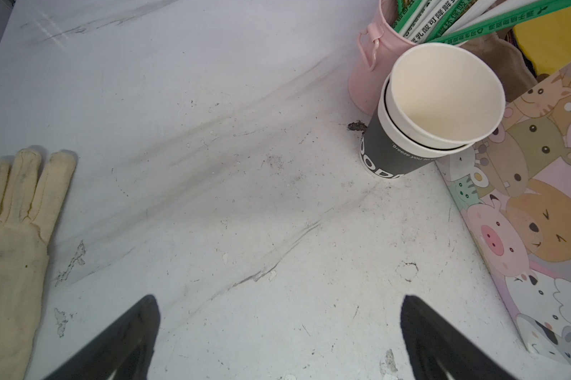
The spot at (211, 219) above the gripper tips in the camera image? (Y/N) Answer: Y
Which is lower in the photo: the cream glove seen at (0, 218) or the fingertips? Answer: the fingertips
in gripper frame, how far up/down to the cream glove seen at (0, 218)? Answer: down: 8.1 centimetres
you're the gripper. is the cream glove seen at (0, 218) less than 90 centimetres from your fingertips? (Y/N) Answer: Y
